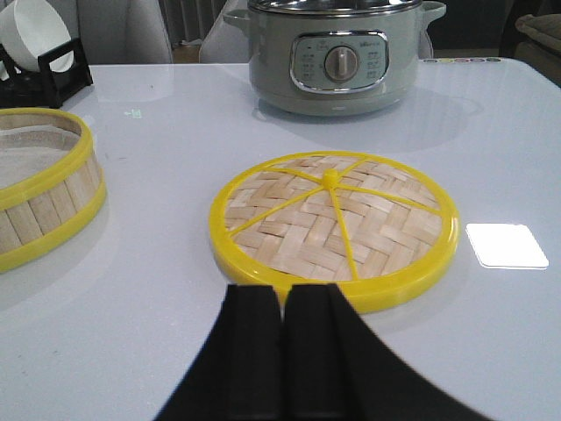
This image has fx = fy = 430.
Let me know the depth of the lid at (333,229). approximately 34.2 cm
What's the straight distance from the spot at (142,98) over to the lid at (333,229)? approximately 49.2 cm
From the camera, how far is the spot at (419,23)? approximately 56.5 cm
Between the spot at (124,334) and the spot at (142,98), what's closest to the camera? the spot at (124,334)
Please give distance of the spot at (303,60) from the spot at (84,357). approximately 40.5 cm
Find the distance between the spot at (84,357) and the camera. approximately 28.9 cm
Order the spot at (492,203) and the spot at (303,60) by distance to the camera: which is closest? the spot at (492,203)
